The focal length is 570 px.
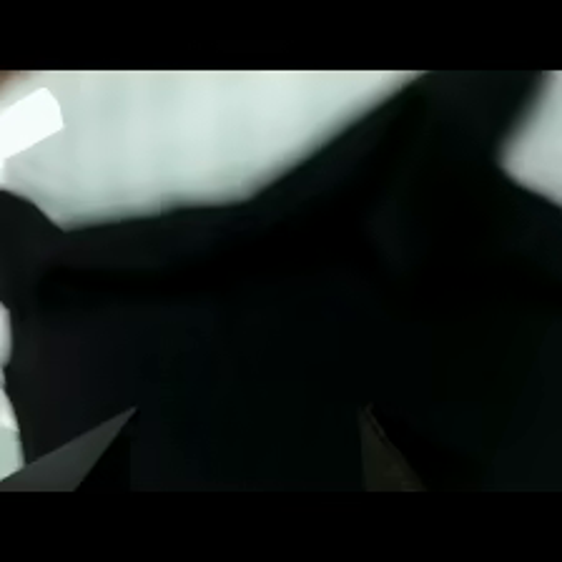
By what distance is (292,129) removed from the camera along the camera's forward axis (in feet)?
1.110

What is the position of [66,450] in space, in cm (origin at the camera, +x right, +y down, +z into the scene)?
(-4.8, 3.7, 15.5)

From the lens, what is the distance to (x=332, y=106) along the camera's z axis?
31.5cm

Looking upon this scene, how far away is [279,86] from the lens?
34.0 centimetres

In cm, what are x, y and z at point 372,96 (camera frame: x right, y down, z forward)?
(6.6, -11.1, 29.7)

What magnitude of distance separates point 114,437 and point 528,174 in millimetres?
210

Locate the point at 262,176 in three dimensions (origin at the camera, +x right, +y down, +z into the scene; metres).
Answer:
(0.011, -0.085, 0.361)

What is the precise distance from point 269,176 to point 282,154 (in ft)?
0.055

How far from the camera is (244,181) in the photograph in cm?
37.3

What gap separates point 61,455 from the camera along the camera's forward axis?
151 mm

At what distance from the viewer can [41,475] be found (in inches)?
5.45

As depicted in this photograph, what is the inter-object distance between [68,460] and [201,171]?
0.950 feet

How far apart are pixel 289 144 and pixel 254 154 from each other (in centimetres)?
3.0

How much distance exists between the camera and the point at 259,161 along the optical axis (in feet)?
1.185

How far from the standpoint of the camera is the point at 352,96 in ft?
1.001

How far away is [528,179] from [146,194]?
11.19 inches

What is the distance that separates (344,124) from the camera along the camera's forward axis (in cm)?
31.1
